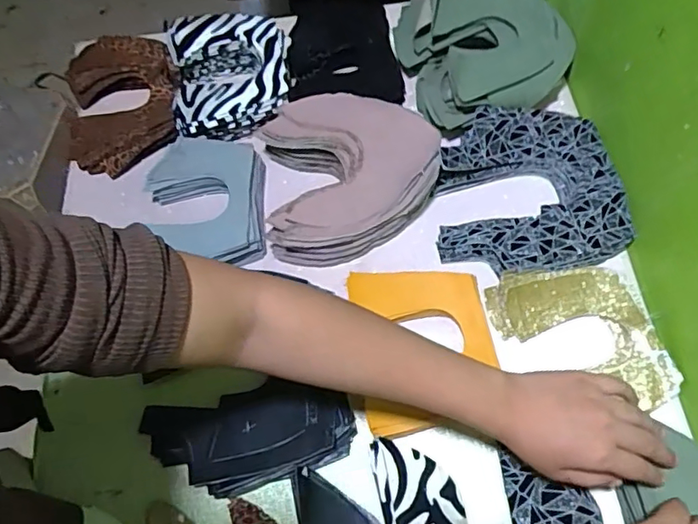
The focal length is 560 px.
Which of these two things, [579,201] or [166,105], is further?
[166,105]

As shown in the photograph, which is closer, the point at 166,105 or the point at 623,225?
the point at 623,225

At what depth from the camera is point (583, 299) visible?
55.0cm

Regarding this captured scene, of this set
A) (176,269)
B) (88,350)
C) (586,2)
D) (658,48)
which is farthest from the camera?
(586,2)

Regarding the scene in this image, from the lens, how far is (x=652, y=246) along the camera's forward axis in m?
0.543

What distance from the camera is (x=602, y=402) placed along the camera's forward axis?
416mm

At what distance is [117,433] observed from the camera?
1.707ft

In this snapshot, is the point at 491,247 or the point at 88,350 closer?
the point at 88,350

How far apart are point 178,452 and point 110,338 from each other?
26.8 centimetres

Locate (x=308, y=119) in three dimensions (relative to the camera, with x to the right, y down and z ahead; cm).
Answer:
(-4.5, -15.8, 62.4)

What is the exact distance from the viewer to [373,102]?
61.4cm

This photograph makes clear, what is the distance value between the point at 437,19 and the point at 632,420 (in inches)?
18.16

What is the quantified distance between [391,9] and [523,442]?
1.813ft

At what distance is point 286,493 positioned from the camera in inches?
19.82

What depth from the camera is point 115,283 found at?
0.921 feet

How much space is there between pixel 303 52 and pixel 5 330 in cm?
54.3

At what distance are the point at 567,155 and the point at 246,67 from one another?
1.309 feet

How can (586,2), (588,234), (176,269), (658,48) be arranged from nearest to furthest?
(176,269) → (658,48) → (588,234) → (586,2)

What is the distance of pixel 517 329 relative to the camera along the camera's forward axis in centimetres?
54.8

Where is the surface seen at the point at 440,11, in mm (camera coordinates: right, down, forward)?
(103, -283, 636)

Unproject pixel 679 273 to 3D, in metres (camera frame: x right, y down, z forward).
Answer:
(0.302, 0.010, 0.513)

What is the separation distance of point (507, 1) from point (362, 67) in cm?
18.2

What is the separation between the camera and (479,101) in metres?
0.604
